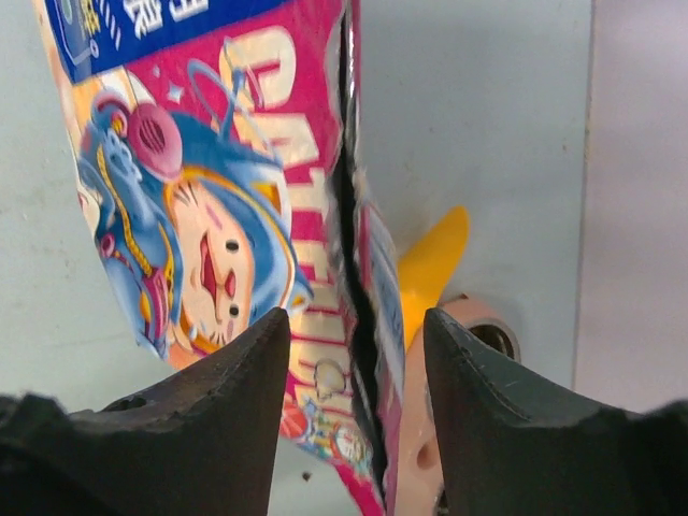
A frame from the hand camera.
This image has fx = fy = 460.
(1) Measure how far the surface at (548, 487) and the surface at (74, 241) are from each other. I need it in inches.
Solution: approx 14.6 in
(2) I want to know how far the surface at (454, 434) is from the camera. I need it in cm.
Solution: Looks like 10.1 cm.
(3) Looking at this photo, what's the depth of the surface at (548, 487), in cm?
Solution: The camera is 5.6 cm from the surface at (548, 487).
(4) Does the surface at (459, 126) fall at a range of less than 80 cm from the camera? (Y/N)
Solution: Y
